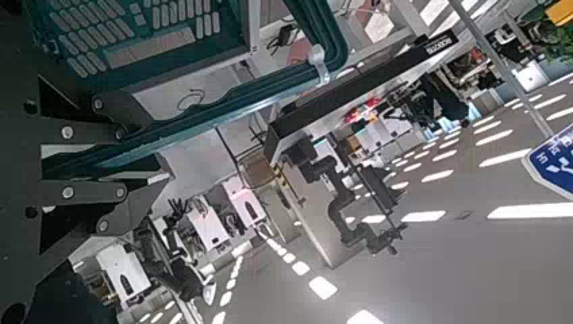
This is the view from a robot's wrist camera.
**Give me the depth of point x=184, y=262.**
About 2300 millimetres

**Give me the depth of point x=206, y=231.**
About 5747 millimetres

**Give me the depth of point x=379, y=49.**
About 1606 millimetres

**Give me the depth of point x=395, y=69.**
About 1555 millimetres

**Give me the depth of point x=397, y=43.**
About 1687 millimetres

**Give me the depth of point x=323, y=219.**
About 5277 millimetres

